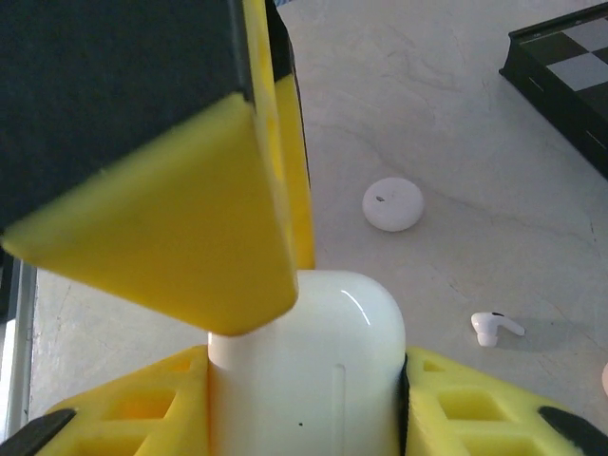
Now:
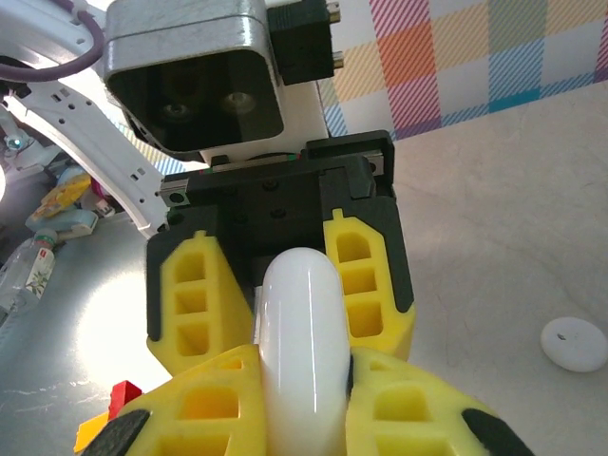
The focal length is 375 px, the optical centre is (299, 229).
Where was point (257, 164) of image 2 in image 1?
moved
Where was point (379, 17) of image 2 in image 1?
out of view
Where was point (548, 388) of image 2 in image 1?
[375, 255]
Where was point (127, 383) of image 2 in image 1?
out of view
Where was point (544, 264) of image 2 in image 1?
[360, 136]
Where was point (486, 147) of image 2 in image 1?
[293, 33]
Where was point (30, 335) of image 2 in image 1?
out of view
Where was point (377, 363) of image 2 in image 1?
on the gripper
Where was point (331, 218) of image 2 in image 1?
moved
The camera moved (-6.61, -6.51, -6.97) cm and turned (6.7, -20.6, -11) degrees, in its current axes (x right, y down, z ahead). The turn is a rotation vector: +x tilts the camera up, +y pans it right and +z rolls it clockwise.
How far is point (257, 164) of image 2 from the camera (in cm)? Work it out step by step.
Same point in image 1: it moved, so can't triangulate
Estimated depth ~ 14.6 cm
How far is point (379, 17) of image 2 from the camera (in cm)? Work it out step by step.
Same point in image 1: out of view, so can't triangulate
Estimated depth ~ 58.9 cm
